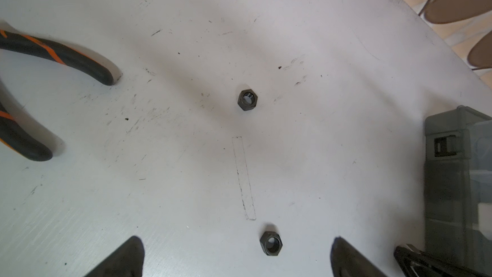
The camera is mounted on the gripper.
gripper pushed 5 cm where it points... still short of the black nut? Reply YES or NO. YES
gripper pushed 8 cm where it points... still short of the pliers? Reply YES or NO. YES
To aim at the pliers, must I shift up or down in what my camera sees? Up, in the image.
